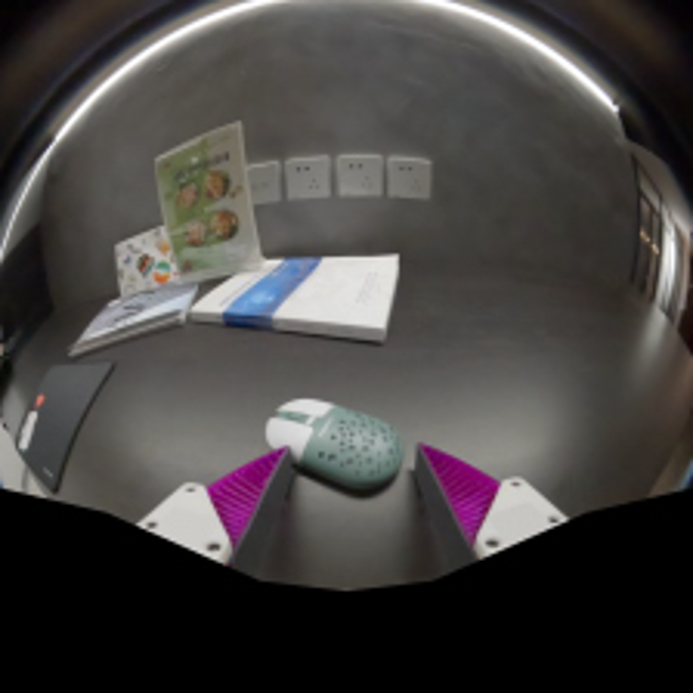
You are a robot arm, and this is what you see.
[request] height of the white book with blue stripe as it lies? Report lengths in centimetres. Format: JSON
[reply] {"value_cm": 3.4}
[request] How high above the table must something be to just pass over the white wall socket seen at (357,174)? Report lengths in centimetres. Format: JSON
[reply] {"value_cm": 23.0}
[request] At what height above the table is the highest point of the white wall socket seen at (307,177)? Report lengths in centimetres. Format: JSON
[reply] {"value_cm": 23.0}
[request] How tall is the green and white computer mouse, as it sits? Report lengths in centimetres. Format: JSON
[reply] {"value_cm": 2.9}
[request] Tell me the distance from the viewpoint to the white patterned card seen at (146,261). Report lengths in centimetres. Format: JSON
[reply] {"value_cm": 49.9}
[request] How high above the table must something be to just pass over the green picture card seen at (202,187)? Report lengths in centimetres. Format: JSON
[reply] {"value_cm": 30.2}
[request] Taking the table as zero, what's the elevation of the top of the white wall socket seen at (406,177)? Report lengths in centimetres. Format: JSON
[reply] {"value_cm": 22.9}
